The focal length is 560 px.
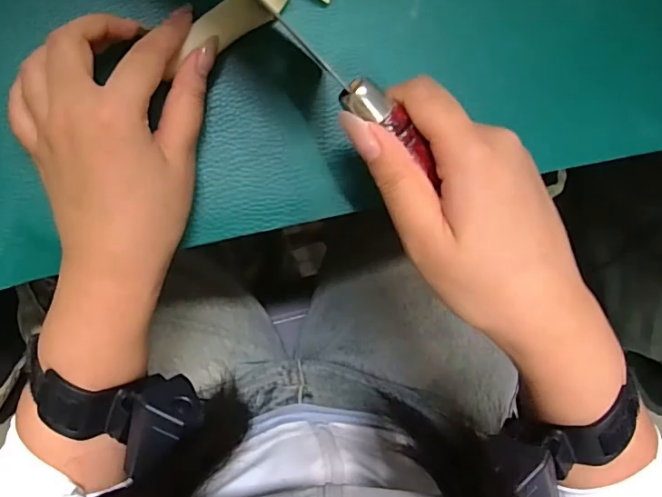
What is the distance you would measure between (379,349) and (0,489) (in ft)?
1.00

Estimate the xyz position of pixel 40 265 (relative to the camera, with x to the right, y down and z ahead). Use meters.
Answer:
(-0.165, 0.009, 0.290)

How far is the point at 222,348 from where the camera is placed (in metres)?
0.44

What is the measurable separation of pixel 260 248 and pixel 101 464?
1.231 feet

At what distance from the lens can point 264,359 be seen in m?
0.47

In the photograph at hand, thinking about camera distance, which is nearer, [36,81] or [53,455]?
[36,81]

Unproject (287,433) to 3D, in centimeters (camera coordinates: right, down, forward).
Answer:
(-2.5, 12.0, 35.3)

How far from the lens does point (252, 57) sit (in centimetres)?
30.0

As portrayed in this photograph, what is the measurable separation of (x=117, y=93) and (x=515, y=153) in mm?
176

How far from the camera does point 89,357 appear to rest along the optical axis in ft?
0.84

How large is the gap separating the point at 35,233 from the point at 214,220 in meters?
0.10

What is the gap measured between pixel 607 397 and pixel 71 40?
305 millimetres

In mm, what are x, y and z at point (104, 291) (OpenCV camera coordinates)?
(-106, 20, 248)

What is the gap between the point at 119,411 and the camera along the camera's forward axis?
0.28m

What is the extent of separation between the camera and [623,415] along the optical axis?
245mm

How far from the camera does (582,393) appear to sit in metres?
0.23

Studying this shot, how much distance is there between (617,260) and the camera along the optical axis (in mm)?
550

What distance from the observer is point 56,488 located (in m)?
0.27

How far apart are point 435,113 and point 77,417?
234 millimetres
